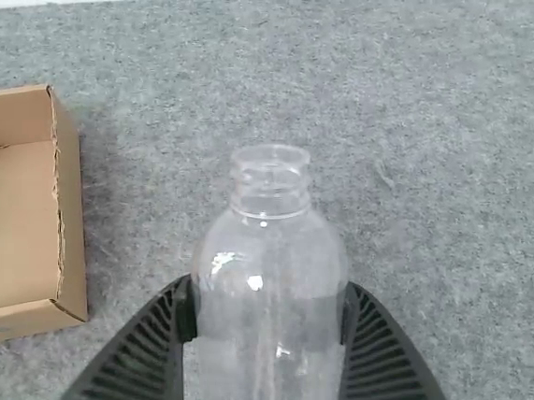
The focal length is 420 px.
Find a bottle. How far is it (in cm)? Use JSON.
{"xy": [269, 271], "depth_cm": 12.4}
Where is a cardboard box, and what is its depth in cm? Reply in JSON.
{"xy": [26, 270], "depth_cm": 28.5}
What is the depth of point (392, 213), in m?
0.300
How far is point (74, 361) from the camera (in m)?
0.262
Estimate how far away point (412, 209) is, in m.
0.301
